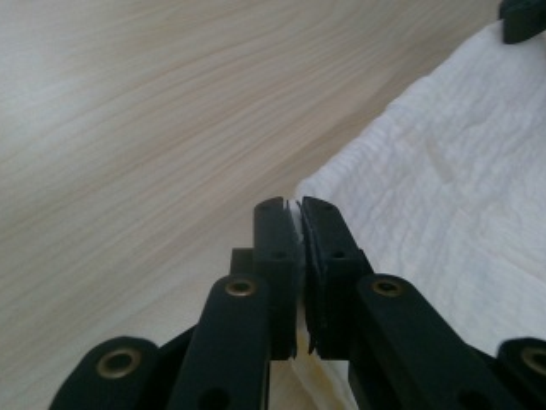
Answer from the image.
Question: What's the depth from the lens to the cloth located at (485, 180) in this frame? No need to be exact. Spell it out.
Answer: Twenty-two centimetres

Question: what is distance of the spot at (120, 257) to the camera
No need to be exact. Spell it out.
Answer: Fifteen centimetres

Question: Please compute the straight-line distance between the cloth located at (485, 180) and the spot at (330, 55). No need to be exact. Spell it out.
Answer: Fifteen centimetres

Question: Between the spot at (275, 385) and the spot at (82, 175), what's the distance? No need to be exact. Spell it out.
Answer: Thirteen centimetres

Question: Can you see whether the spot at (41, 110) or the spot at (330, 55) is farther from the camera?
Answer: The spot at (330, 55)

